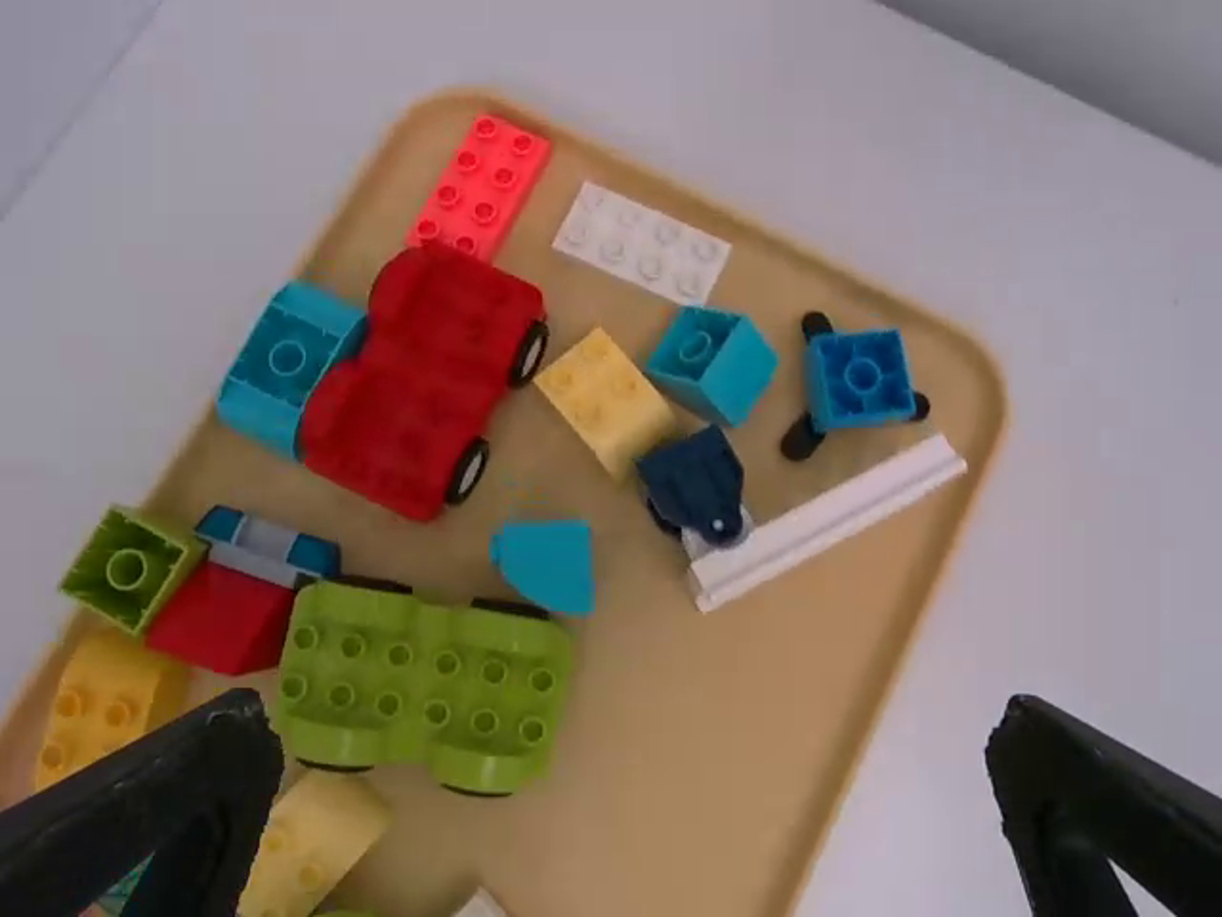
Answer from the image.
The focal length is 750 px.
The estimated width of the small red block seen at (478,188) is 3.5 cm.
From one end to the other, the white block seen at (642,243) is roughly 6.6 cm.
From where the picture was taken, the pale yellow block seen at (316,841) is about 24.0 cm away.
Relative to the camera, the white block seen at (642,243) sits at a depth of 29.4 cm.
